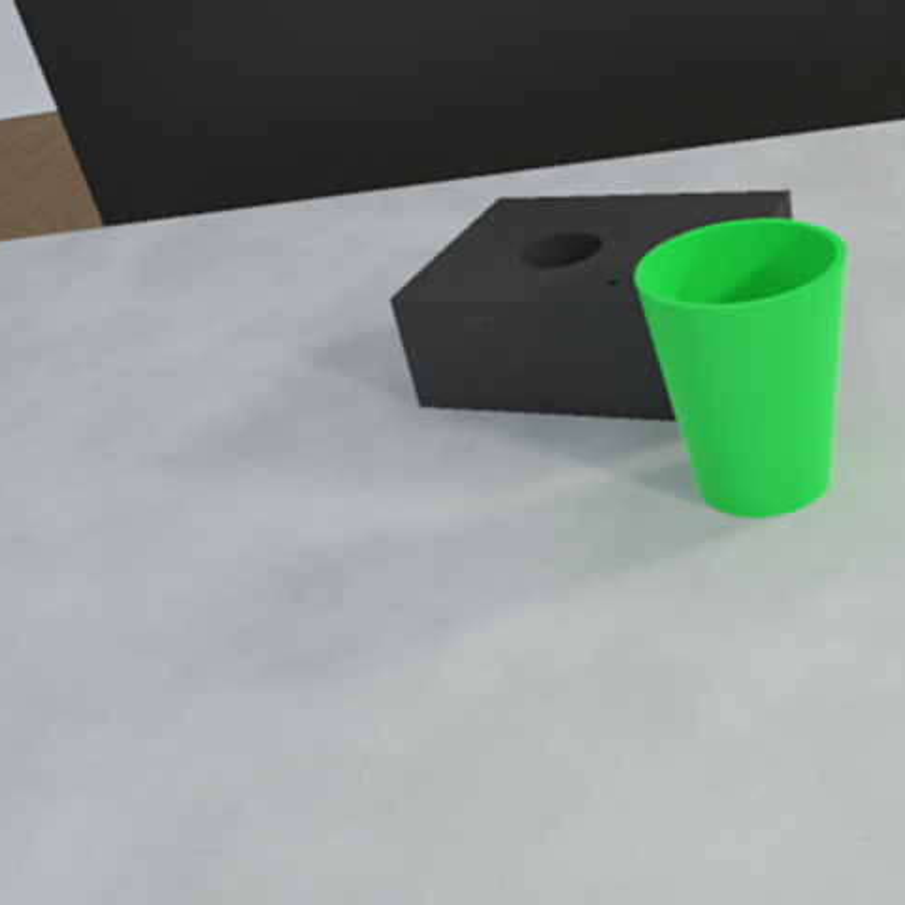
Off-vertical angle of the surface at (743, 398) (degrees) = 7
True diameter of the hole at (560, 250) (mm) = 35
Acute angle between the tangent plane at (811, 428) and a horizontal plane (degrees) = 83
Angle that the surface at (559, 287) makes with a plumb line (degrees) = 90
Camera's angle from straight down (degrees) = 60
